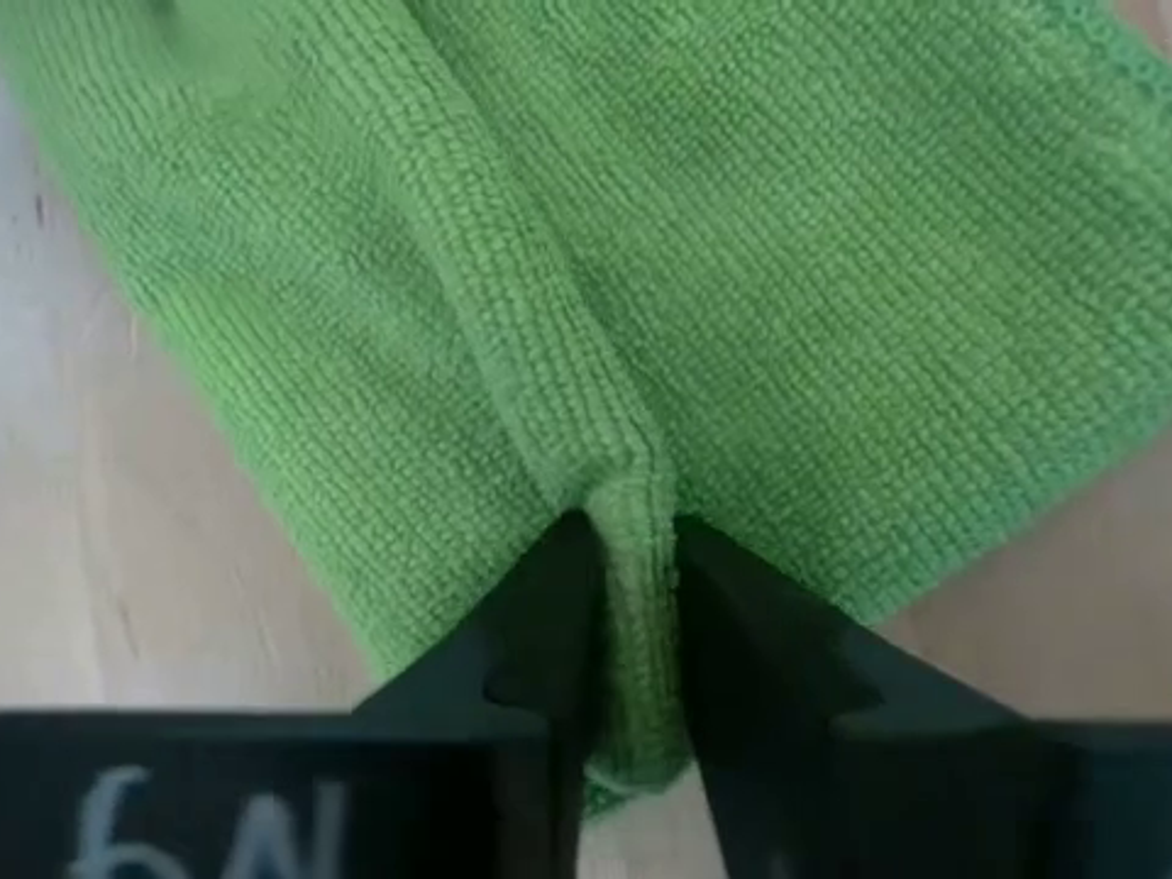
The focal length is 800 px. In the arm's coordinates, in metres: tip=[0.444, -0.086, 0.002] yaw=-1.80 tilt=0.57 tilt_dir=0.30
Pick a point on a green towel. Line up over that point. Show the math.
Green towel: at (626, 499)
Where the gripper would land: (620, 574)
Gap right in the image ~ 0.003 m
Gap up in the image ~ 0.010 m
Image right, in the arm's axes = (cos(yaw), sin(yaw)) = (cos(-1.80), sin(-1.80)) = (-0.227, -0.974)
Image up, in the arm's axes = (-sin(yaw), cos(yaw)) = (0.974, -0.227)
Move = gap right * image right + gap up * image up = 0.003 * (-0.227, -0.974) + 0.010 * (0.974, -0.227) = (0.009, -0.005) m
Target = tip + move = (0.444, -0.086) + (0.009, -0.005) = (0.453, -0.091) m
Length of the move = sqrt(0.009**2 + (-0.005)**2) = 0.010 m
Lined up before the move (within 0.02 m)? 0.010 < 0.02, so yes
